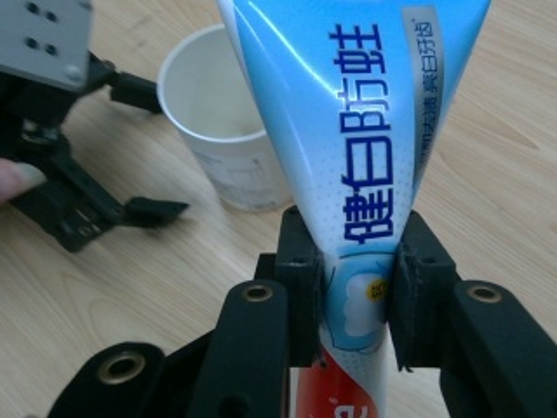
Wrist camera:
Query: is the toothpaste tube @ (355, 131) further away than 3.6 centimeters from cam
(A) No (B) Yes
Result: B
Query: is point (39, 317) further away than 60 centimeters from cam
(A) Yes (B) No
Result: B
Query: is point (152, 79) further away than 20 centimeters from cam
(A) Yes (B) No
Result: A
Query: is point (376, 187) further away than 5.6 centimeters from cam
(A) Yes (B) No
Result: A
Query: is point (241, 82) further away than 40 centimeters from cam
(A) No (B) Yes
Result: A
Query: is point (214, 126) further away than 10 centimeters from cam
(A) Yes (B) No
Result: A
